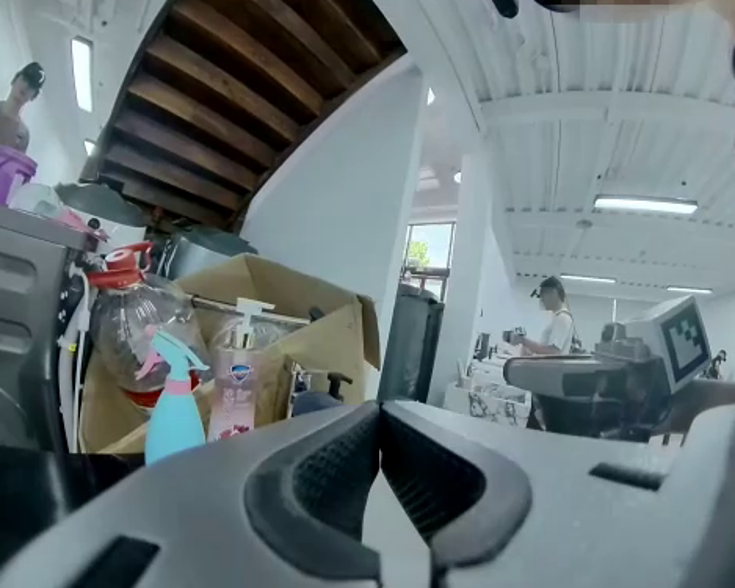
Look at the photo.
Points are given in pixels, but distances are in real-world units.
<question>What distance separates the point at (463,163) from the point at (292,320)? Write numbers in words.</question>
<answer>Six feet</answer>
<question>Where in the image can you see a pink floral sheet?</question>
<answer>Not in the image</answer>
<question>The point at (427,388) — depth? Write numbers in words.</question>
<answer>Five feet</answer>
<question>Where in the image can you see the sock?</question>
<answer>No sock visible</answer>
